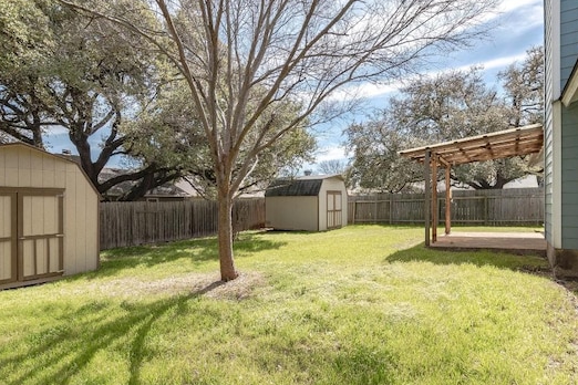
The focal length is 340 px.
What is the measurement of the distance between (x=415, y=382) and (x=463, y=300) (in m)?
1.93

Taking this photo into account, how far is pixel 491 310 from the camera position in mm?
3513

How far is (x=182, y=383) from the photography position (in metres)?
2.57

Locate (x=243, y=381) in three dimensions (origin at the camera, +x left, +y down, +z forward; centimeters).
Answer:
(34, 143, 255)

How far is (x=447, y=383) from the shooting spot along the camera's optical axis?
7.52 ft

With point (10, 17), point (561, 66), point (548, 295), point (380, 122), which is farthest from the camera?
point (380, 122)

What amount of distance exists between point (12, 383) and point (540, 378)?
155 inches

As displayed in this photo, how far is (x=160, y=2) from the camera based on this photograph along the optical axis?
15.2ft

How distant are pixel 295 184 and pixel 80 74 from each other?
30.1 ft

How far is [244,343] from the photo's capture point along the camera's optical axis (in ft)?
10.4

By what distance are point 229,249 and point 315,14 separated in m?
4.05

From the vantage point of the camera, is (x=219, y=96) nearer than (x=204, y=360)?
No

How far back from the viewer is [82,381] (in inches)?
105

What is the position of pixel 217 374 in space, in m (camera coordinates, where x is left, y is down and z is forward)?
(0.55, 1.43, 2.66)

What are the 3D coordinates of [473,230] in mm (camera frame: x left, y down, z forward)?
(-6771, 1403, 11919)

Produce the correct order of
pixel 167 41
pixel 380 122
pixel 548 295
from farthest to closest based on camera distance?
pixel 380 122
pixel 167 41
pixel 548 295

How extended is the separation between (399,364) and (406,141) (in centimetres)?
1620

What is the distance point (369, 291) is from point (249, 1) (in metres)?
5.14

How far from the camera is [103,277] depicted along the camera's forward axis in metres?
6.56

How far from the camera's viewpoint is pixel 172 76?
962cm

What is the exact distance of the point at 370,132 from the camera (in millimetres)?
18247
